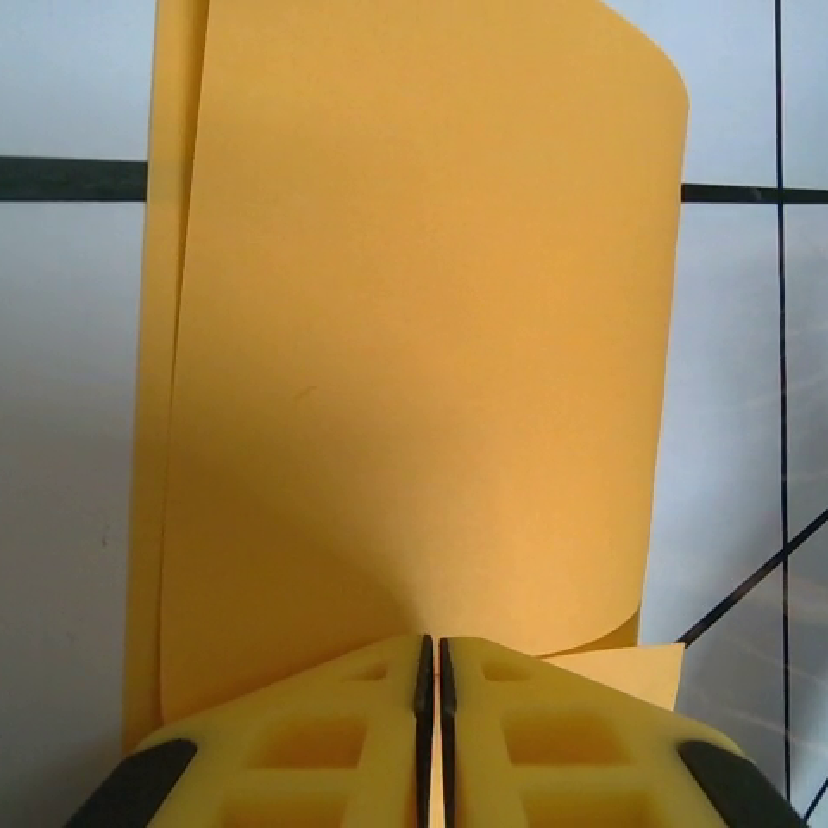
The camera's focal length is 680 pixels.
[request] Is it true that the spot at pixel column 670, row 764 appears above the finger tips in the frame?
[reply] No.
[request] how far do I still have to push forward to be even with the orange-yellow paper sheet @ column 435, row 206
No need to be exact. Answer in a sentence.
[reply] Along the tool axis, the orange-yellow paper sheet @ column 435, row 206 sits beyond the tool tip by 3 centimetres.
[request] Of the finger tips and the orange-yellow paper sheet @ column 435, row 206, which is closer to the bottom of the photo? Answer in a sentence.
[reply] The finger tips are closer to the bottom edge than the orange-yellow paper sheet @ column 435, row 206.
